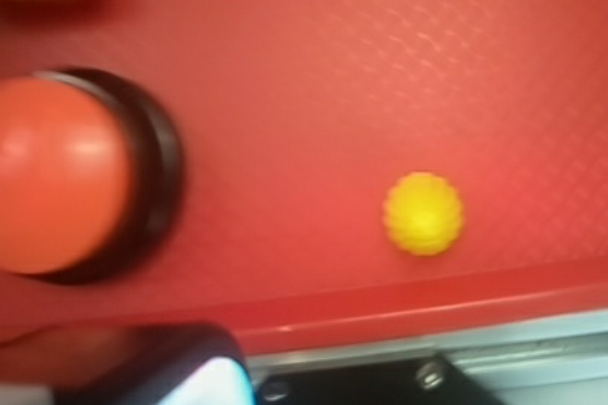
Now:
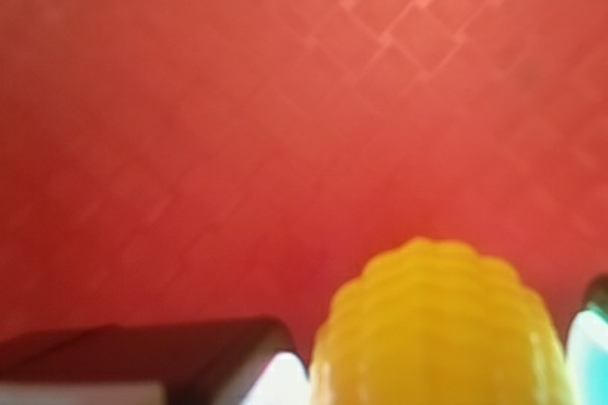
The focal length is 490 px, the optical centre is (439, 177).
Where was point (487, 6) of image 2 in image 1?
[444, 90]
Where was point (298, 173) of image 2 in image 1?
[371, 165]
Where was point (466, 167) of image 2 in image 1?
[441, 158]
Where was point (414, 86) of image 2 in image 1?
[417, 126]
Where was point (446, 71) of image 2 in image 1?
[429, 119]
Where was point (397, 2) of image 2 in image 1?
[407, 92]
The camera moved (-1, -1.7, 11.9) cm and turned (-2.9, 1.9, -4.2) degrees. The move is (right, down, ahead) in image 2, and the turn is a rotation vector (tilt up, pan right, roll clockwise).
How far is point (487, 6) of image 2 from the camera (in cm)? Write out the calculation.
Match in image 1: (444, 90)
Lens distortion: small
With the camera's turn undone = (444, 90) rotated by (2.9, -1.9, 4.2) degrees = (435, 64)
Parallax in y = 64 - 6 = 58 px
Pixels from centre = 64 - 177 = -113 px
Depth = (focal length * move down - pixels from centre * move ahead) / parallax = (490 * (-1.7) - (-113) * 11.9) / 58 = (-833 - (-1344.7)) / 58 = 511.7 / 58 = 8.8 cm
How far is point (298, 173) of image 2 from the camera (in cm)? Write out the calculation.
Match in image 1: (371, 165)
Lens distortion: small
With the camera's turn undone = (371, 165) rotated by (2.9, -1.9, 4.2) degrees = (356, 134)
Parallax in x = 356 - 298 = 58 px
Pixels from centre = 356 - 439 = -83 px
Depth = (focal length * move right - pixels from centre * move ahead) / parallax = (490 * (-1) - (-83) * 11.9) / 58 = (-490 - (-987.7)) / 58 = 497.7 / 58 = 8.6 cm
